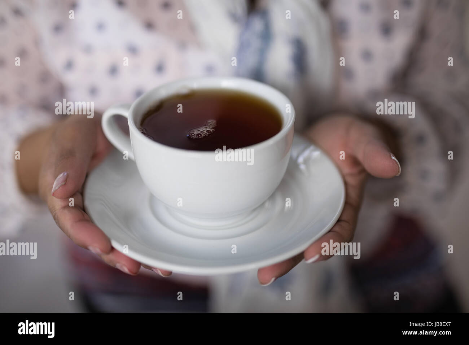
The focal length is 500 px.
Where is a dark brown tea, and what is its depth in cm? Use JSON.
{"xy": [211, 120], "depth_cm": 29.3}
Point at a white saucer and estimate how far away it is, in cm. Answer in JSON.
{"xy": [211, 237], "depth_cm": 27.2}
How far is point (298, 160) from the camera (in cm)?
32.2
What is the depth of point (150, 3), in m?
0.375
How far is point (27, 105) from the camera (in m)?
0.396
